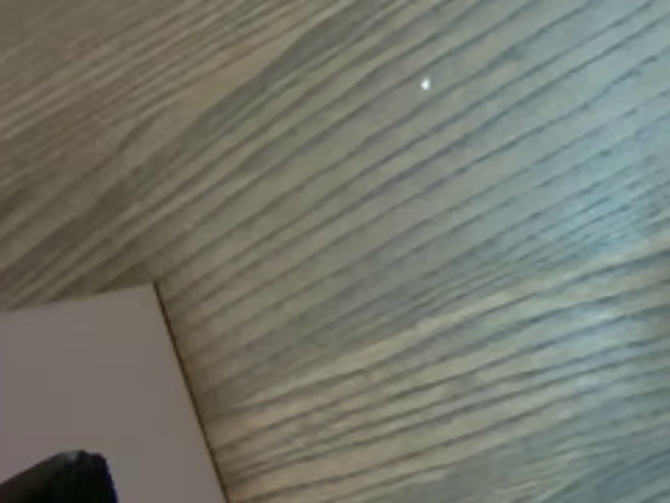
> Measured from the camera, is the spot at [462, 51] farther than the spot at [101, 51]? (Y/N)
N
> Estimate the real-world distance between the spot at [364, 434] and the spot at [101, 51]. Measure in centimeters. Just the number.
18.8
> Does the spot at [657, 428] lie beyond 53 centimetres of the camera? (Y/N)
N
